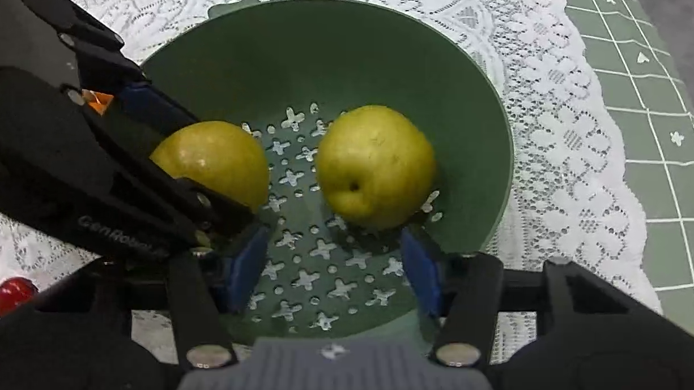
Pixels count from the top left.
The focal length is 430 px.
Question: Reading the picture as a north-up map, is the green colander further north than the yellow-green fruit near column 374, row 159?
Answer: yes

Question: If the gripper ignored the item closer to the image's top edge, which of the green colander or the yellow-green fruit near column 374, row 159 would it pick?
Answer: the yellow-green fruit

